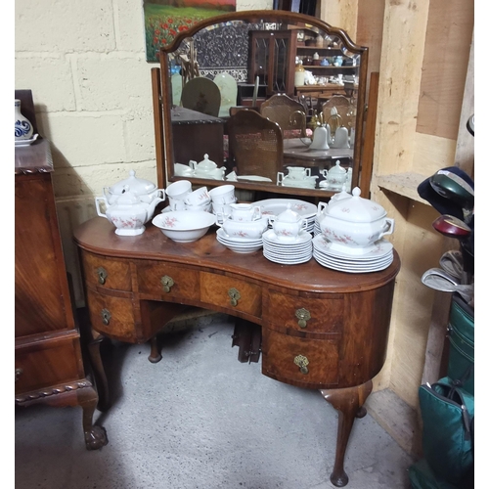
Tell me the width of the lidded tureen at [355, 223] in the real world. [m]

0.22

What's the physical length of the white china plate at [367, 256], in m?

0.25

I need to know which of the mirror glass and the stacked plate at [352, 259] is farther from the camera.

mirror glass

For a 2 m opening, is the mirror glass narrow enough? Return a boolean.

True

